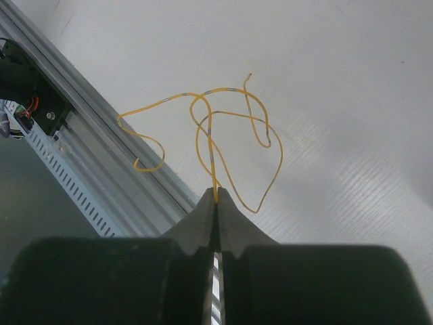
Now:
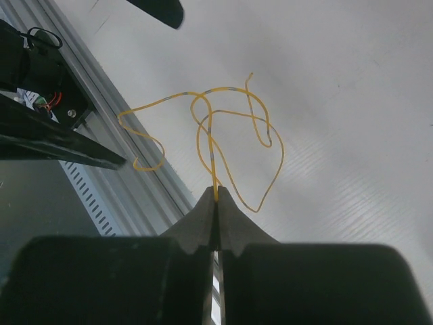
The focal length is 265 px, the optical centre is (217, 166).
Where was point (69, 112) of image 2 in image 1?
[48, 114]
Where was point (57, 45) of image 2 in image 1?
[27, 50]
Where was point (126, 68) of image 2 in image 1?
[98, 62]
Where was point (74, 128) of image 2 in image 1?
[55, 131]
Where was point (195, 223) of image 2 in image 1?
on the gripper
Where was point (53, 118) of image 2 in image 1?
[34, 125]
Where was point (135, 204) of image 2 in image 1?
[128, 197]
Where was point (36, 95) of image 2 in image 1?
[16, 105]
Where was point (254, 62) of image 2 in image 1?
[222, 33]
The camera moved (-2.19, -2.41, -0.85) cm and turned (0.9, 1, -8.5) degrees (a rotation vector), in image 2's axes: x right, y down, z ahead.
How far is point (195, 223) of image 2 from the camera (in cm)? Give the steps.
Same point in image 1: it moves with the camera, so can't triangulate
Estimated depth ≈ 9.2 cm
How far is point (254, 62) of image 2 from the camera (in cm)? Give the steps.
Same point in image 1: (222, 33)
Lens distortion: small
Corrected for the turn = (222, 33) rotated by (-0.9, -1, 8.5) degrees = (237, 40)
Shift in y = 40 - 62 = -22 px
Pixels from centre = 40 - 166 = -126 px
Depth = (focal length × move down - pixels from centre × move ahead) / shift = (265 × (-2.41) - (-126) × (-0.85)) / (-22) = (-638.65 - 107.1) / (-22) = -745.75 / (-22) = 33.9 cm
